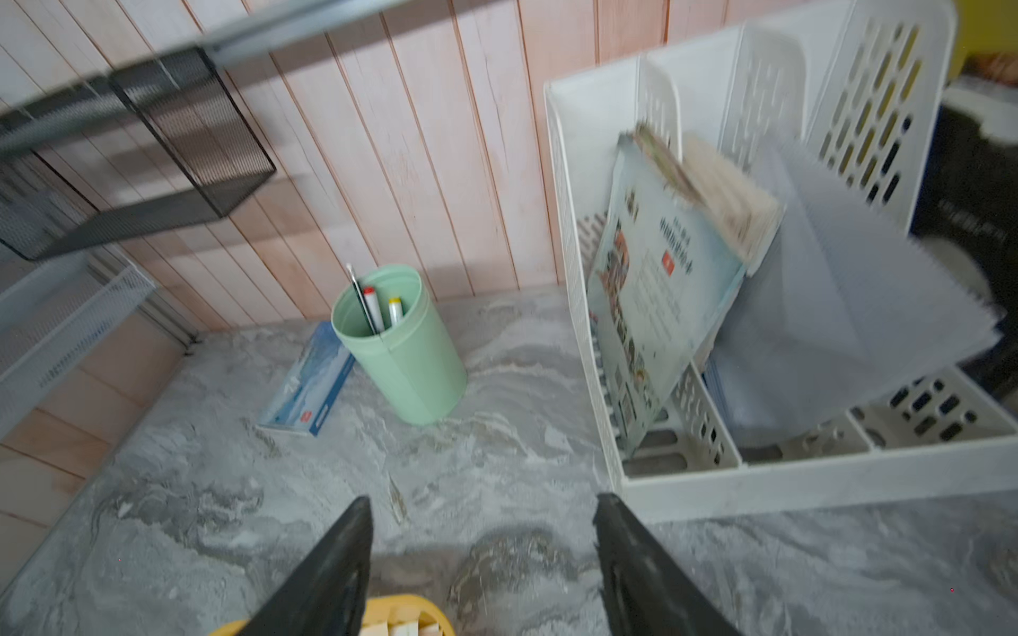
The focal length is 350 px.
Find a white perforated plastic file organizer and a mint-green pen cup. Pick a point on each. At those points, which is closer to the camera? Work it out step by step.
White perforated plastic file organizer: pixel (857, 117), depth: about 29.1 cm
Mint-green pen cup: pixel (408, 359), depth: about 37.6 cm
Compare the depths: 29.1 < 37.6
Answer: white perforated plastic file organizer
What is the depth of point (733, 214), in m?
0.25
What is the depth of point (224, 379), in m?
0.65
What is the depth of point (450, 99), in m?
0.41
